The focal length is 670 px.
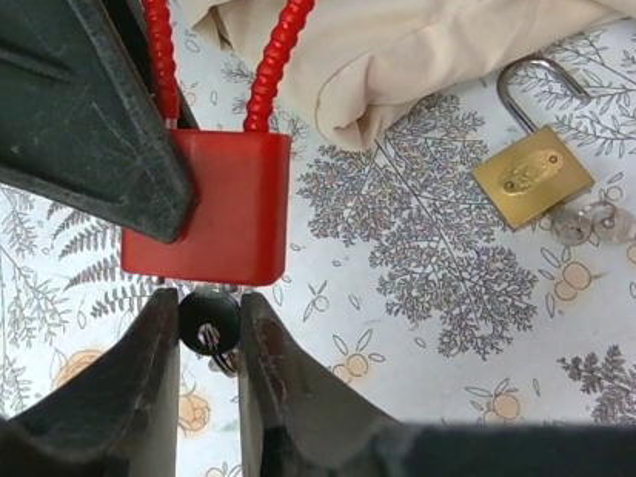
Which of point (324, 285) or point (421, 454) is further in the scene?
point (324, 285)

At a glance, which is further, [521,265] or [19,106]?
[521,265]

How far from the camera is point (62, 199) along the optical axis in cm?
12.6

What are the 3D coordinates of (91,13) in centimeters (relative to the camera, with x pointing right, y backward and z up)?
(-4.2, -11.9, 4.2)

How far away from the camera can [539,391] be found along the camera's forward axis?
0.917ft

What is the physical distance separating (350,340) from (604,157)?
0.131 m

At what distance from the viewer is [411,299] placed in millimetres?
299

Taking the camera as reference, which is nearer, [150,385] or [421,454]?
[421,454]

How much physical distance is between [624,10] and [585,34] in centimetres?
3.5

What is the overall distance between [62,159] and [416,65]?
0.605 ft

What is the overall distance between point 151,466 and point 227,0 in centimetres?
25.6

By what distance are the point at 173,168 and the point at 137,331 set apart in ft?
0.106

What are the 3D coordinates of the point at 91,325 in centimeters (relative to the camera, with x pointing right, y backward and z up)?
(-11.6, -33.0, -4.5)

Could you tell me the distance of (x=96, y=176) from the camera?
0.412 feet

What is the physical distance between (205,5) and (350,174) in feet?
0.337

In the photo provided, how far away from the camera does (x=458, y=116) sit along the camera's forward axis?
31.5 cm

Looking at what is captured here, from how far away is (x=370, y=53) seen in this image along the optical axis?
27.0 centimetres

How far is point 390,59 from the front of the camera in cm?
27.3

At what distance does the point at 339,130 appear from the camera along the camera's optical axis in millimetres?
277

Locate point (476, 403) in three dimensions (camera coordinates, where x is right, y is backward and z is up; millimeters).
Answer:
(63, -283, -67)

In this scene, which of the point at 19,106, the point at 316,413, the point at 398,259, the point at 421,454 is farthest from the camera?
the point at 398,259

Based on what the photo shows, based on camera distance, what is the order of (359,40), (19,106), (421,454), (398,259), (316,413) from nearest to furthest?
(421,454), (316,413), (19,106), (359,40), (398,259)

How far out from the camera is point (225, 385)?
30.8 cm
